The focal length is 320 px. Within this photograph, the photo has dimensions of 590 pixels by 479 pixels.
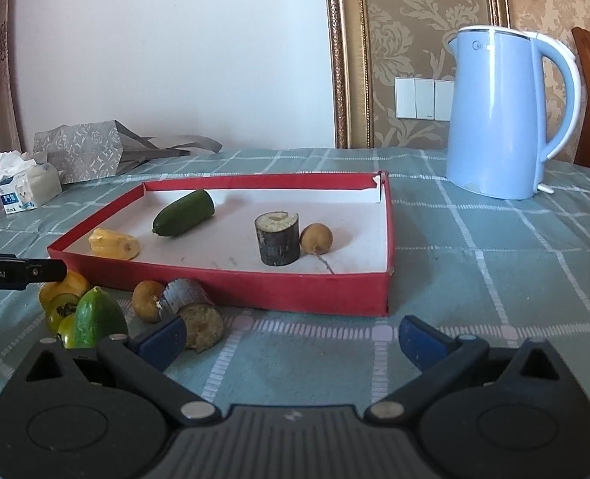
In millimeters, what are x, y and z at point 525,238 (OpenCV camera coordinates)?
(238, -1, 271)

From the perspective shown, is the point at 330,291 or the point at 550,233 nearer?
the point at 330,291

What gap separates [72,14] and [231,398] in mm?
1232

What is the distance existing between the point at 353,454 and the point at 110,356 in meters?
0.07

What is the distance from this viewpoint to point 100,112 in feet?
2.77

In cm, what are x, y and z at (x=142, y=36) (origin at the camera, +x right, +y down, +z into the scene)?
(-43.5, -58.4, 71.7)

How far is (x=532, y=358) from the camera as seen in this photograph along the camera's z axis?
6.7 centimetres

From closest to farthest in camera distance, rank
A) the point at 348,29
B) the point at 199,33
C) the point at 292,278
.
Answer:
the point at 292,278, the point at 348,29, the point at 199,33

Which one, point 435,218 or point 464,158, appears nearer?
point 435,218

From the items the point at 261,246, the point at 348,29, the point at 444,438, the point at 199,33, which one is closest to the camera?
the point at 444,438

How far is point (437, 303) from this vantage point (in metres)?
0.21

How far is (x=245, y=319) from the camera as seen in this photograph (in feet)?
0.69

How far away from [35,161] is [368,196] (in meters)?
0.68

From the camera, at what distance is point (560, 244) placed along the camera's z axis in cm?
25.3

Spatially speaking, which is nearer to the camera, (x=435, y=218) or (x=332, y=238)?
(x=332, y=238)

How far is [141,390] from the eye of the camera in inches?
2.41

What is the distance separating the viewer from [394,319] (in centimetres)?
20.0

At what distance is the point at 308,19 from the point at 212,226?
2.025 ft

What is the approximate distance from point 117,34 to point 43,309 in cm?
91.0

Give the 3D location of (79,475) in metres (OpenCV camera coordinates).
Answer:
(-0.034, 0.037, 0.032)

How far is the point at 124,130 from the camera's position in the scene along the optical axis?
0.57m

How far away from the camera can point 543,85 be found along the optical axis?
0.967 ft

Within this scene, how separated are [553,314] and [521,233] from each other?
13.4 centimetres
